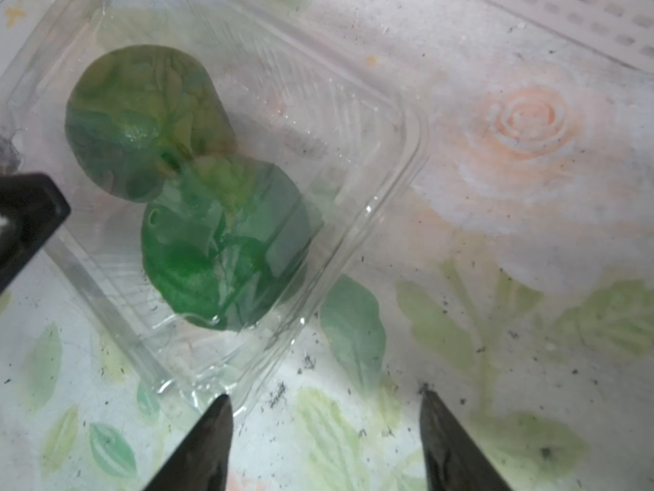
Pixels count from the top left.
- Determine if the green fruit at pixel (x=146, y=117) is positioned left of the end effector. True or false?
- true
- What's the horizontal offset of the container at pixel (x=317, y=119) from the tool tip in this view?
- left by 0.5 cm
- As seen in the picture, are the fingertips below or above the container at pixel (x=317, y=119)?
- below
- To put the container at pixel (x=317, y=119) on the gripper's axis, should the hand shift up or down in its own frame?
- up
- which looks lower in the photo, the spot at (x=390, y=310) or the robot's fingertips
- the robot's fingertips
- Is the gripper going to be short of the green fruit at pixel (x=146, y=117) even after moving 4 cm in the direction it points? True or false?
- true
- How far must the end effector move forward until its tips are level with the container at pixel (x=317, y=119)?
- 12.4 cm
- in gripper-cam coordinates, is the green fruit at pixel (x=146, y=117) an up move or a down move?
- up
